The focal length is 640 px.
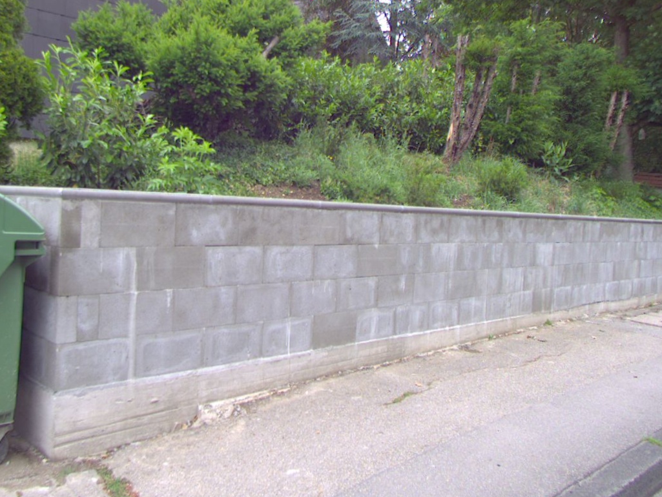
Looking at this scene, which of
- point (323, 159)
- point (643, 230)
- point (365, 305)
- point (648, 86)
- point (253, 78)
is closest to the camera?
point (365, 305)

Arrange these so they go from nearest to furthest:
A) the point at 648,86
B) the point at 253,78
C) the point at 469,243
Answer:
1. the point at 469,243
2. the point at 253,78
3. the point at 648,86

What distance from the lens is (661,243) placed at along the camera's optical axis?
10.2 metres

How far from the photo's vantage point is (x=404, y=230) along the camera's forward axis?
18.0 ft

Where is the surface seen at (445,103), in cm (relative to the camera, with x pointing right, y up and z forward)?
(208, 258, 1201)

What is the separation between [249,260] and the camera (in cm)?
426

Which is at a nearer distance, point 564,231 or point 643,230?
point 564,231

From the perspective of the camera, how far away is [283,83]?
7.58 meters

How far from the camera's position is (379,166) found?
8.90 meters

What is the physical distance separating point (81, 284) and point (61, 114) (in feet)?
7.16

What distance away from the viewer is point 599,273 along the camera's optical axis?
8554 millimetres

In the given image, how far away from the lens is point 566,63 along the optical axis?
1393cm

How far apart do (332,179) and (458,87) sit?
4287 millimetres

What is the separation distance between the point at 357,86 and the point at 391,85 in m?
1.40

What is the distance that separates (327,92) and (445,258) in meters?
4.89

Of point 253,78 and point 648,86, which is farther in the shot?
point 648,86

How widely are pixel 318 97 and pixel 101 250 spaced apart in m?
6.75

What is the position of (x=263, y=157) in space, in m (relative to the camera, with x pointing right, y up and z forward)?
(-0.77, 1.00, 7.22)

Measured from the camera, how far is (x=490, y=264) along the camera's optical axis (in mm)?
6574

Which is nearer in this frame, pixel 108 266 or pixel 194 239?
pixel 108 266

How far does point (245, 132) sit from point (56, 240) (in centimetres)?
606

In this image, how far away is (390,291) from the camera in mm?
5419

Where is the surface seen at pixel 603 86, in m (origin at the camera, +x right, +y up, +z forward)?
(6.21, 3.62, 15.50)
